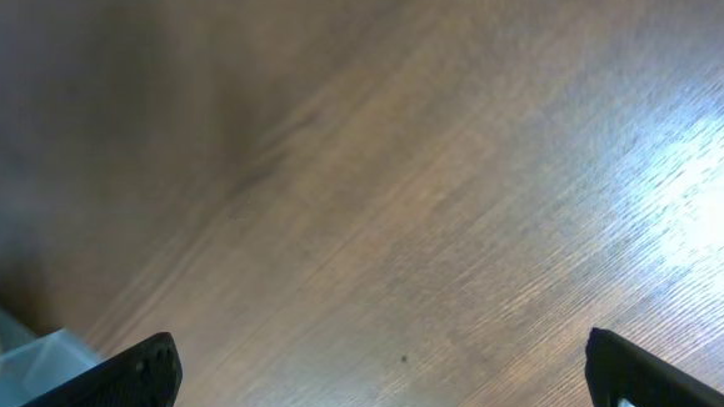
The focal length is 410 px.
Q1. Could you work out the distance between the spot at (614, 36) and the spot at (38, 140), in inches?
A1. roughly 16.4 in

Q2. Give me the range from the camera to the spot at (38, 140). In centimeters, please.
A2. The camera is 32.7 cm from the spot at (38, 140).

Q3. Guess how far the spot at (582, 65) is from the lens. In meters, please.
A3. Estimated at 0.232 m.

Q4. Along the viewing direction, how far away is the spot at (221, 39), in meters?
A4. Roughly 0.276 m from the viewpoint.

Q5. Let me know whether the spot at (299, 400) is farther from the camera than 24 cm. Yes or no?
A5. Yes

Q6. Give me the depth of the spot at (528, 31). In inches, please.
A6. The camera is 9.2 in from the spot at (528, 31).

